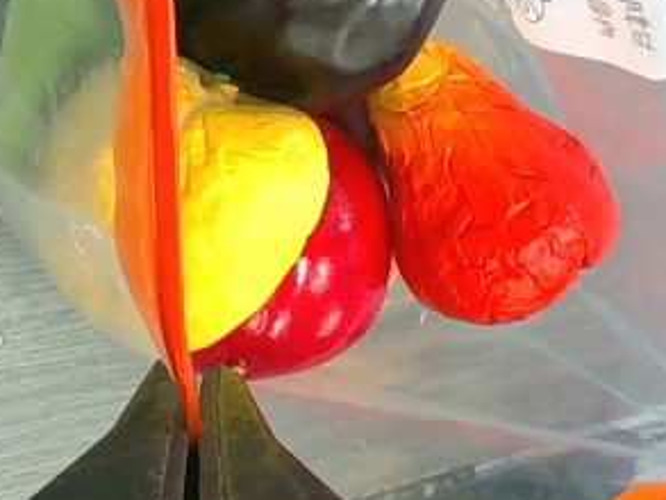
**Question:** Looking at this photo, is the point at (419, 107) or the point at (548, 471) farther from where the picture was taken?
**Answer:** Of the point at (419, 107) and the point at (548, 471), the one farther from the camera is the point at (548, 471).

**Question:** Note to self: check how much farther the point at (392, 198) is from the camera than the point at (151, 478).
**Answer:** The depth gap between the point at (151, 478) and the farther point at (392, 198) is 14.7 centimetres.

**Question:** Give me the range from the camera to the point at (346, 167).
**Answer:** The estimated depth of the point at (346, 167) from the camera is 22.8 centimetres.

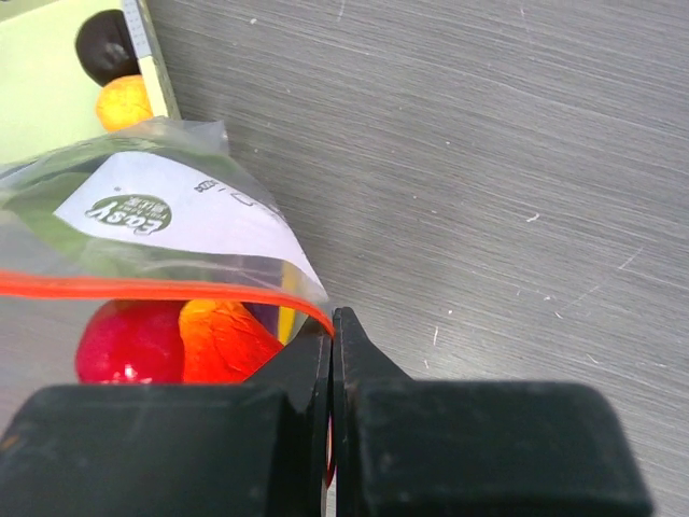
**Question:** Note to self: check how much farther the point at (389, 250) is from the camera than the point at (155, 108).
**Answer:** The depth gap between the point at (155, 108) and the farther point at (389, 250) is 7.1 centimetres.

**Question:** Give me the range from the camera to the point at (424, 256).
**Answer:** The estimated depth of the point at (424, 256) from the camera is 38.2 centimetres.

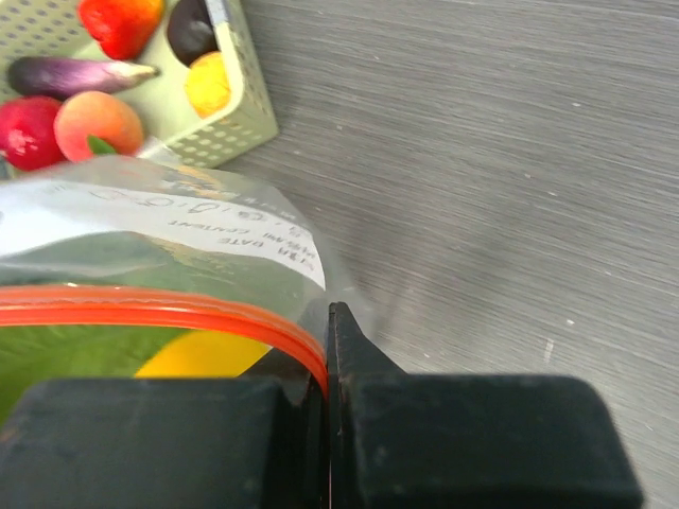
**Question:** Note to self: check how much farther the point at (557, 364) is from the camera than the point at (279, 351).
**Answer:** The depth gap between the point at (279, 351) and the farther point at (557, 364) is 19.3 centimetres.

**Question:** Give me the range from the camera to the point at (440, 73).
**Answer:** The estimated depth of the point at (440, 73) from the camera is 32.2 centimetres.

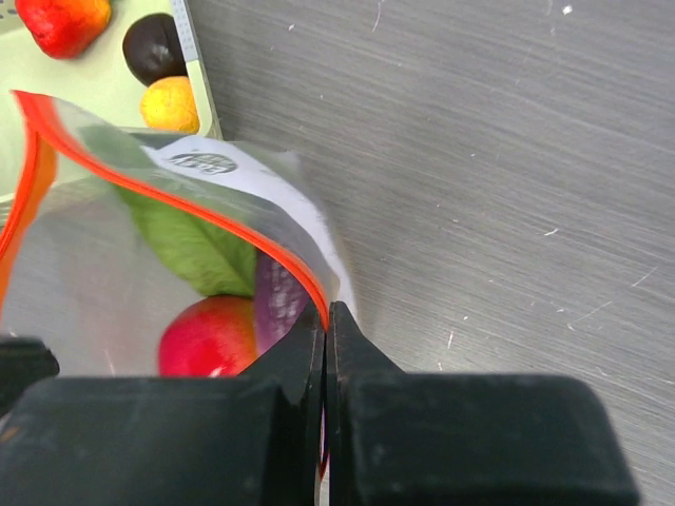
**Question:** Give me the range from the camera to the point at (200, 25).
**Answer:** The estimated depth of the point at (200, 25) from the camera is 41.0 centimetres.

